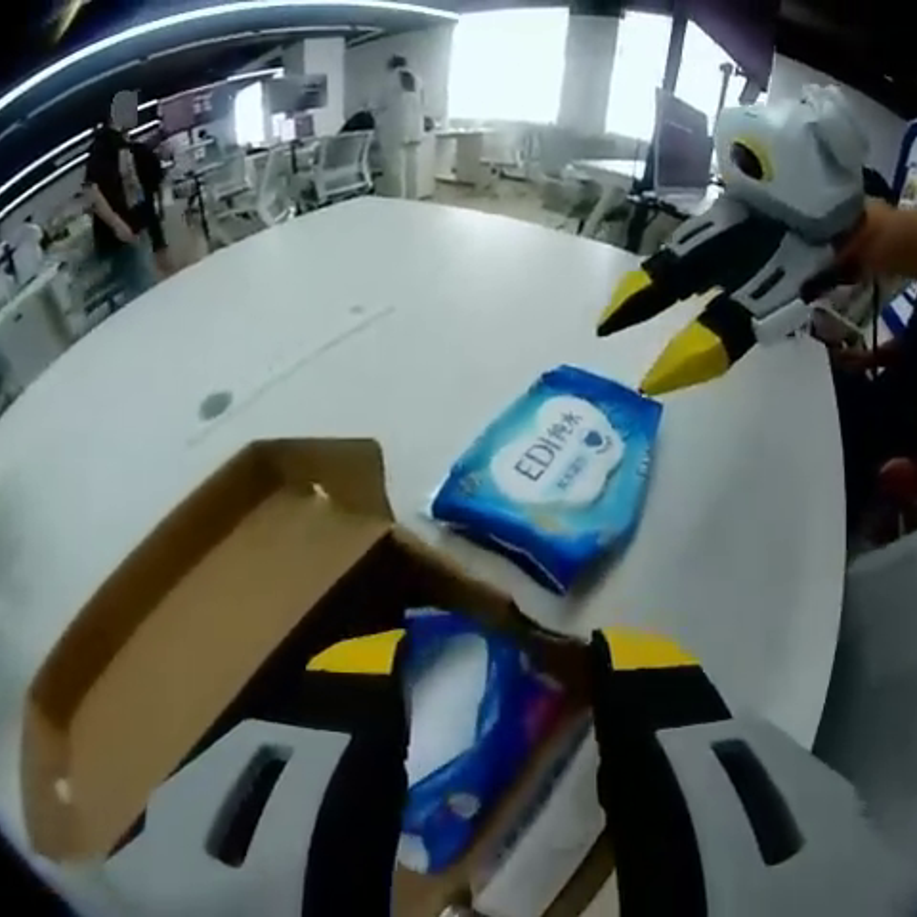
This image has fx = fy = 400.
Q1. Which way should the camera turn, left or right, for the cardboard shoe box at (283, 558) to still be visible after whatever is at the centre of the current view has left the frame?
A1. left

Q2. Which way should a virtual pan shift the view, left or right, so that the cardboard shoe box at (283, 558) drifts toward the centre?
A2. left

